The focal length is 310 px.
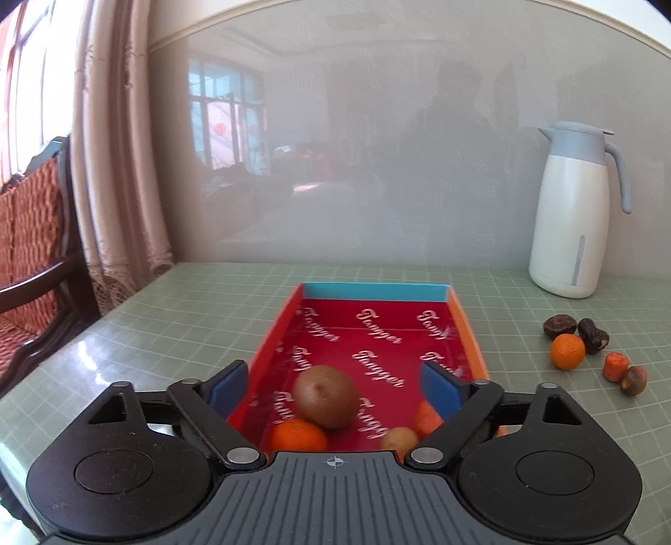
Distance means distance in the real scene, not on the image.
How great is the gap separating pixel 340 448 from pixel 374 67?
539 millimetres

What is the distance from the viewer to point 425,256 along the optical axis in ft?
1.779

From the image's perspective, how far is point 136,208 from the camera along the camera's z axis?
0.559 m

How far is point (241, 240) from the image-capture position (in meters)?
0.613

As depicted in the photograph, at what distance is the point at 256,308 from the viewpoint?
41.3cm

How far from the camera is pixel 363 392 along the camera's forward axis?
260 mm

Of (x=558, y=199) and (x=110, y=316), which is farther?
(x=110, y=316)

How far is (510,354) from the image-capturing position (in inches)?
11.45

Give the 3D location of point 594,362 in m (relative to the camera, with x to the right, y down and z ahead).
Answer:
(0.285, 0.080, 0.251)

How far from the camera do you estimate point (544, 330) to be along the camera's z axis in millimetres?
305

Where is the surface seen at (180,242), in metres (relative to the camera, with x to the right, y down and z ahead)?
(-0.356, -0.108, 0.650)

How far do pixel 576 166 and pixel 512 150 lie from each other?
13.5cm

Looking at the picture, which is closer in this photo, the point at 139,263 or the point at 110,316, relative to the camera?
the point at 110,316

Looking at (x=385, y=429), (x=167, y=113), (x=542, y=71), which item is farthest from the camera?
(x=167, y=113)

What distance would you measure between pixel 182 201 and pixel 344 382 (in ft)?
1.921

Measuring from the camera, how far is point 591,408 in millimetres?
200

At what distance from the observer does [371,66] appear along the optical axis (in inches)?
16.87

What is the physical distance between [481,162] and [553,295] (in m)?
0.245

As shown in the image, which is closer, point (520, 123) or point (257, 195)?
point (520, 123)

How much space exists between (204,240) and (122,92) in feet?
1.303

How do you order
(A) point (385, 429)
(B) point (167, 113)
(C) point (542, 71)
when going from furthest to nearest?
(B) point (167, 113)
(C) point (542, 71)
(A) point (385, 429)

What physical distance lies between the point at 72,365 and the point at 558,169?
701 mm

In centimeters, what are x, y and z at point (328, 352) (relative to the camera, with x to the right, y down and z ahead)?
(-0.8, 6.5, 31.7)
